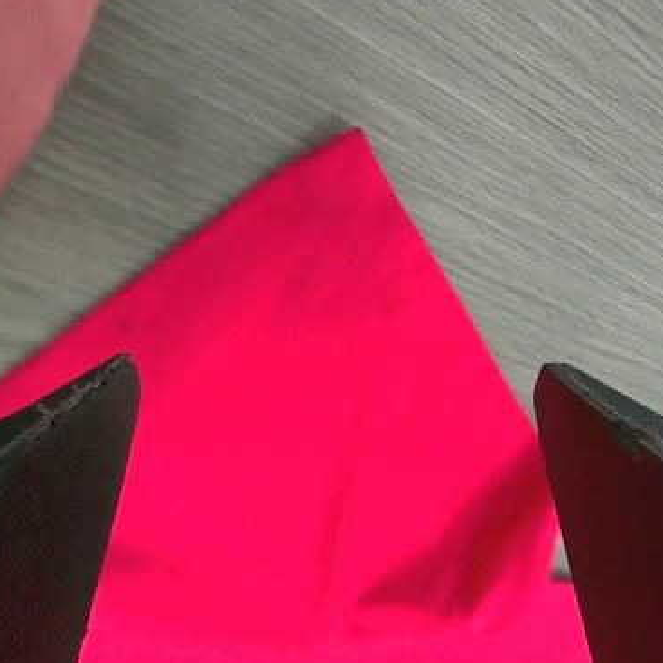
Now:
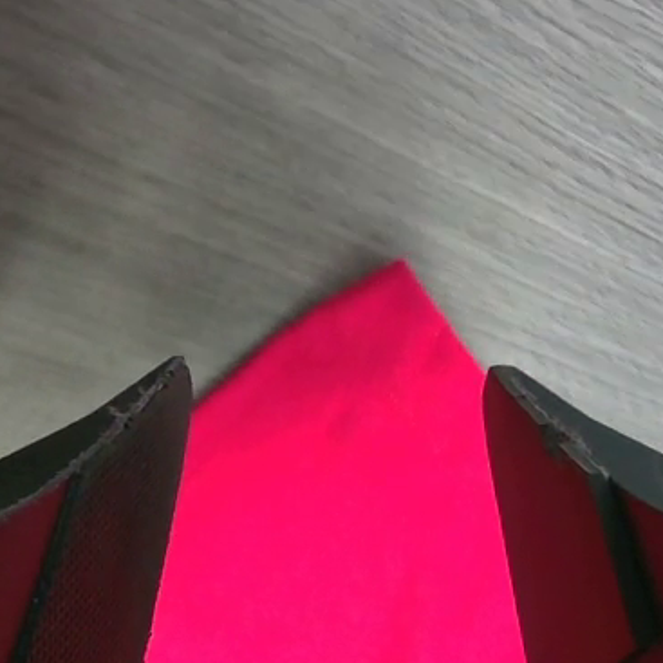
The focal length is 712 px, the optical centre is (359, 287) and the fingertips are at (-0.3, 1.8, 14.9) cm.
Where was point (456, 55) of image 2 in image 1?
out of view
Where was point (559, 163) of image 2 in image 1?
[488, 62]
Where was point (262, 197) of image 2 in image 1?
[260, 70]
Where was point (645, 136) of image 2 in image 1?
[554, 46]
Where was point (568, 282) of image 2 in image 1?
[497, 160]
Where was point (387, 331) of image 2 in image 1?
[348, 190]
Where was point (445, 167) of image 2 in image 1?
[400, 57]
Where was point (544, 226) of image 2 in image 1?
[478, 113]
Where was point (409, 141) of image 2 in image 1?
[373, 34]
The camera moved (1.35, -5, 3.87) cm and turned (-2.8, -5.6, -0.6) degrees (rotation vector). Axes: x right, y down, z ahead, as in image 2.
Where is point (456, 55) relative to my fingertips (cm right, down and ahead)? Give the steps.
Match in image 1: out of view, so can't triangulate
Depth ≈ 15.9 cm
Right of the camera = (x − centre x) × depth ÷ focal length = (456 − 359) × 15.9 ÷ 712 = 2.2 cm
Down from the camera = (y − centre y) × depth ÷ focal length = (55 − 287) × 15.9 ÷ 712 = -5.2 cm
From the fingertips = (right, down, depth) − fingertips = (2.2, -5.2, 15.9) − (-0.3, 1.8, 14.9) = (2.5, -7.0, 1.0) cm
Would closing now pinch that exact spot? no
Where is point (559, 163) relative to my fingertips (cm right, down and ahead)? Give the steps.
Match in image 1: (488, 62)
Lens distortion: small
With the camera's turn undone = (488, 62) rotated by (2.8, 5.6, 0.6) degrees = (567, 19)
Shift in y = 19 − 163 = -144 px
Pixels from centre = 19 − 287 = -268 px
Depth = (focal length × move down − pixels from centre × move ahead) ÷ shift = (712 × (-5) − (-268) × 3.87) ÷ (-144) = (-3560 − (-1037.16)) ÷ (-144) = -2522.84 ÷ (-144) = 17.5 cm
Right of the camera = (x − centre x) × depth ÷ focal length = (559 − 359) × 17.5 ÷ 712 = 4.9 cm
Down from the camera = (y − centre y) × depth ÷ focal length = (163 − 287) × 17.5 ÷ 712 = -3.0 cm
From the fingertips = (right, down, depth) − fingertips = (4.9, -3.0, 17.5) − (-0.3, 1.8, 14.9) = (5.2, -4.8, 2.6) cm
Would closing now pinch that exact spot? no
